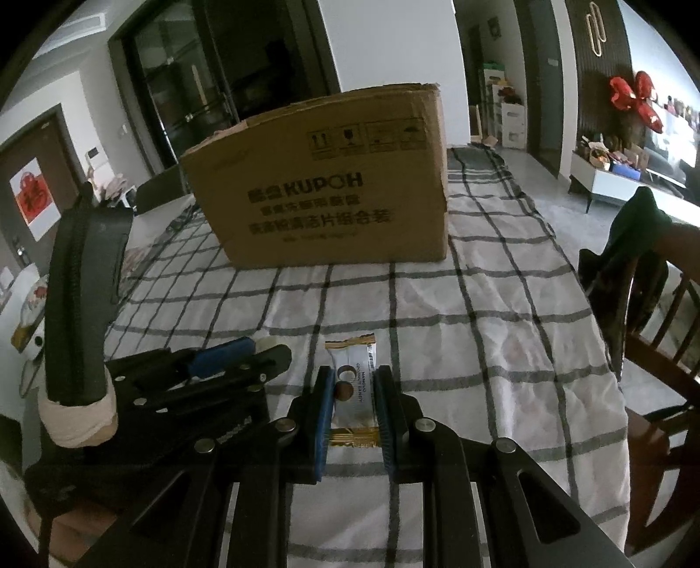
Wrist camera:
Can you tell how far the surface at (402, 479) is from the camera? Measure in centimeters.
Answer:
About 6.1 centimeters.
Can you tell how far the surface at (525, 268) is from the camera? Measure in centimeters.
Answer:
About 20.7 centimeters.
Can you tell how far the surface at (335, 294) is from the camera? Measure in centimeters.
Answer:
About 23.3 centimeters.
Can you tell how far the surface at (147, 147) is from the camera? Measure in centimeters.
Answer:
About 130.6 centimeters.
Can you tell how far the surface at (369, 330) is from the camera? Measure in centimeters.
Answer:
About 19.9 centimeters.
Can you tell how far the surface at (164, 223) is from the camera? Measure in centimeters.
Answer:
About 56.1 centimeters.
